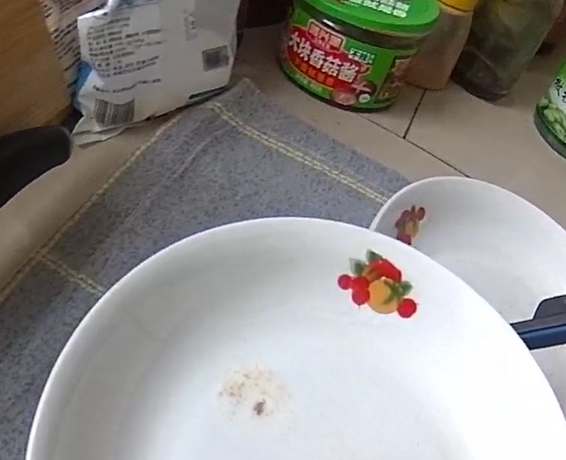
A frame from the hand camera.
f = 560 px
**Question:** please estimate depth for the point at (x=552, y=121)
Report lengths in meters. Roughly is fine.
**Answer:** It's about 0.44 m away.

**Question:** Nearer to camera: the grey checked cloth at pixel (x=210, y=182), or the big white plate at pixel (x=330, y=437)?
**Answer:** The big white plate, by the look of it.

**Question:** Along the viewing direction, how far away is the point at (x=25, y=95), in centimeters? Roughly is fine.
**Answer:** Around 23 cm.

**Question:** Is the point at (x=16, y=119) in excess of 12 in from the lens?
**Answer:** No

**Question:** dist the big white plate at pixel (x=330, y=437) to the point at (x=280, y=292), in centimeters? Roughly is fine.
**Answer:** Estimated: 5 cm.

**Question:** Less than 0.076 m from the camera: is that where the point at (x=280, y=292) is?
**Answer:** No

